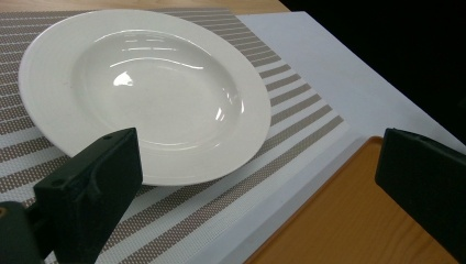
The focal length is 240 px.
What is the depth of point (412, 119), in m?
0.433
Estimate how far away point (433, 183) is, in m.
0.073
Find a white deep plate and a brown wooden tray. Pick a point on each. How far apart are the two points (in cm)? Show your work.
White deep plate: at (123, 68), depth ≈ 24.0 cm
Brown wooden tray: at (350, 227), depth ≈ 23.5 cm
Gap in the image plane ≈ 27.6 cm
Depth gap = 24.0 - 23.5 = 0.5 cm
Total distance = sqrt(gap in the image plane^2 + depth gap^2) = sqrt(27.6^2 + 0.5^2) = 27.6 cm
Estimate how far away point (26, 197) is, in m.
0.157
